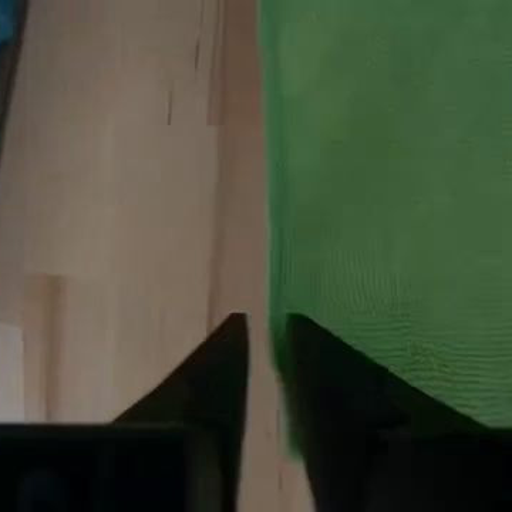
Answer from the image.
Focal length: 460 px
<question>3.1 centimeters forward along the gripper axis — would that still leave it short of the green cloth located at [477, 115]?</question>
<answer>yes</answer>
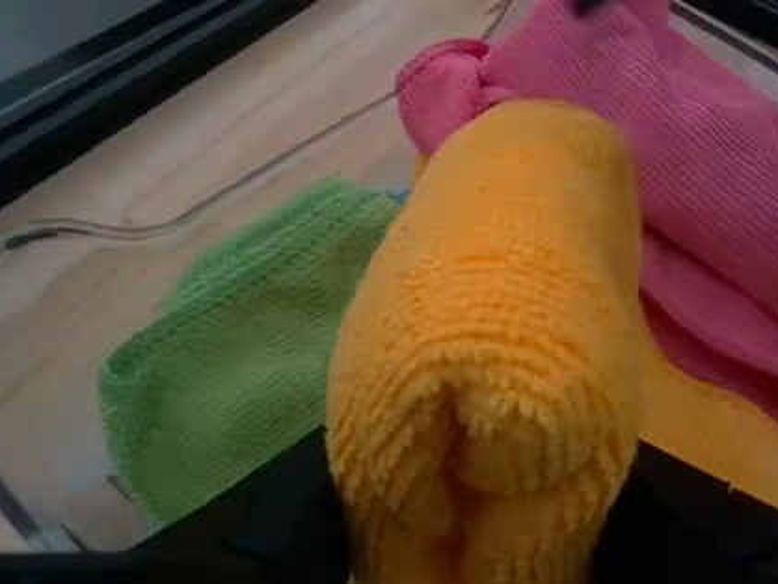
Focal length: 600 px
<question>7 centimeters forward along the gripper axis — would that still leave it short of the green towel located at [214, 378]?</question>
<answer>no</answer>
